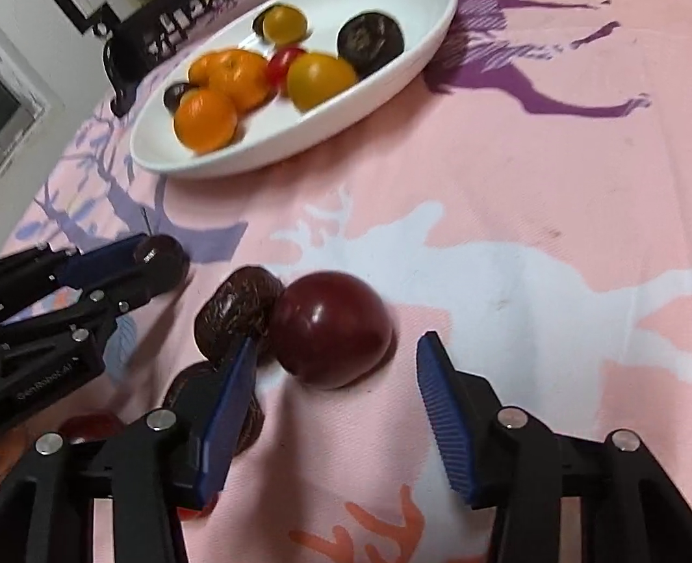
Q1. Depth of the surface at [379, 208] minus depth of the surface at [398, 474], in m? Digits only.
A1. 0.055

Q2. Would you say the surface at [80, 109] lies more than 2 metres from where the camera is? (Y/N)
A2. N

Q3. Tell me the distance between the camera and the surface at [58, 370]. In m, please. Digits only.
A3. 0.115

Q4. Quick one: depth of the surface at [17, 169], in m? Digits only.
A4. 0.918

Q5. Say the depth of the surface at [267, 200]. In m, please. Digits only.
A5. 0.203

Q6. Report the depth value at the surface at [605, 368]. In m, please. Digits only.
A6. 0.104

